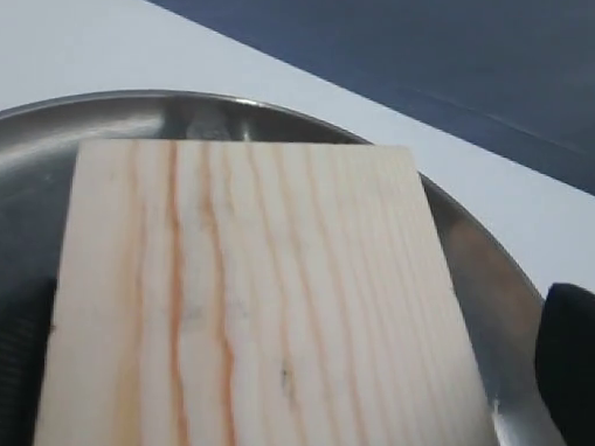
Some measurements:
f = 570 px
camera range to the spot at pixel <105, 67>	250 millimeters
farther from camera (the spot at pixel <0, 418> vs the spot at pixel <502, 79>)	the spot at pixel <502, 79>
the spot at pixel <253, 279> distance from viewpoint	119 millimeters
